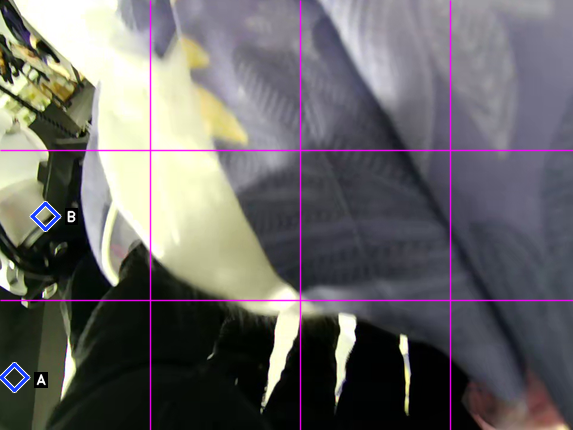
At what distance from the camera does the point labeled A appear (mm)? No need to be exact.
The depth is 2750 mm.
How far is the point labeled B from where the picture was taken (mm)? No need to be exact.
Approximately 196 mm.
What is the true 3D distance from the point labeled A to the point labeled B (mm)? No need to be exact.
They're about 3662 mm apart.
